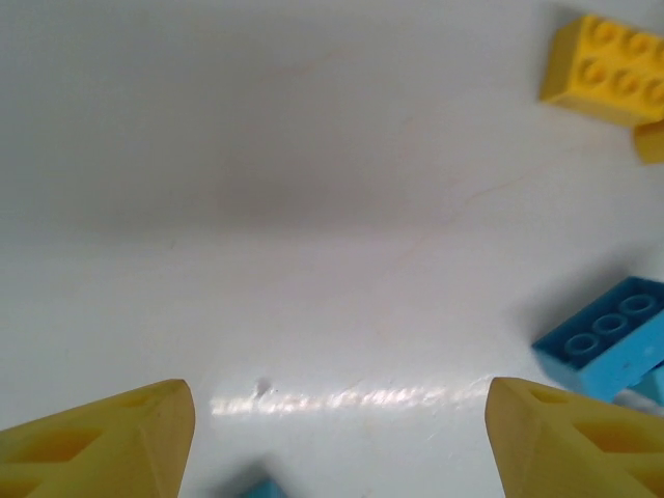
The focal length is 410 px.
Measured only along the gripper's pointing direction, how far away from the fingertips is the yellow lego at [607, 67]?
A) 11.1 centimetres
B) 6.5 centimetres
A
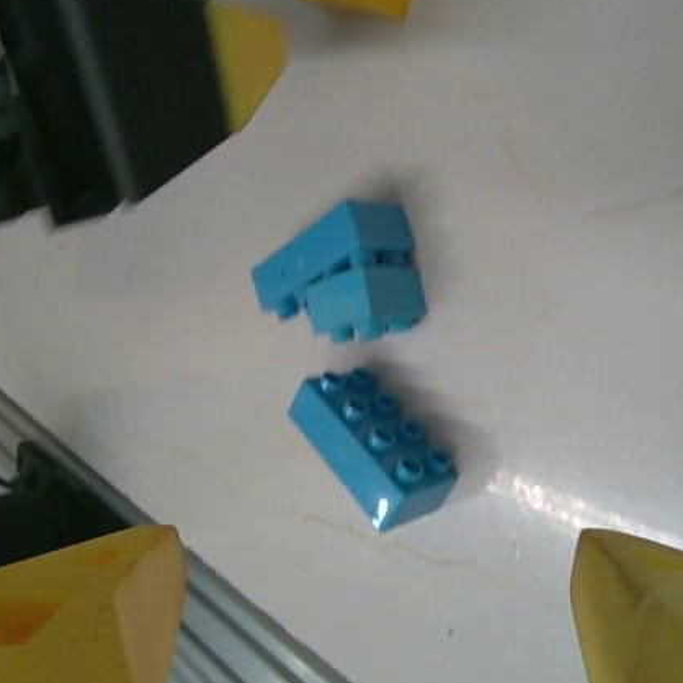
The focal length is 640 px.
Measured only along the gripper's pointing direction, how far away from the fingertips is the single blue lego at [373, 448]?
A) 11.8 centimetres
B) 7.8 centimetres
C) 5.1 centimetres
A
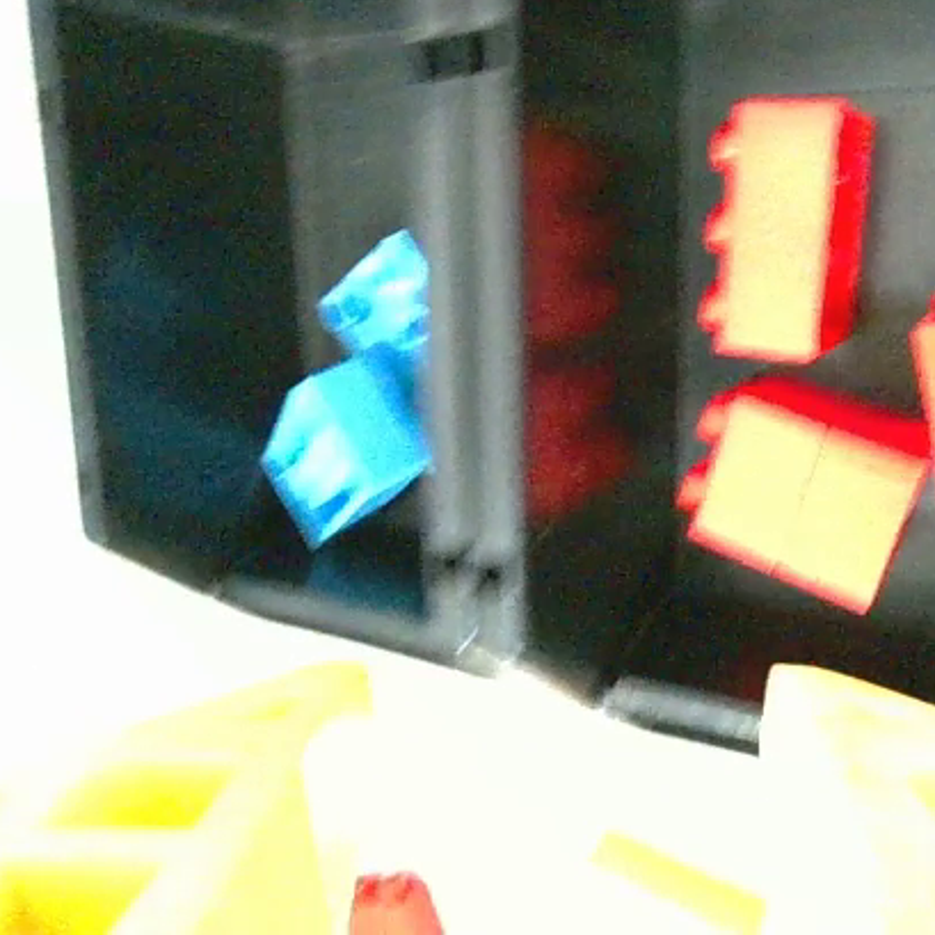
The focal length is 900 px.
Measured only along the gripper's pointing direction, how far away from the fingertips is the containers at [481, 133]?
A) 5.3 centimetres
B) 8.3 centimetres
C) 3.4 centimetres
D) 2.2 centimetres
B
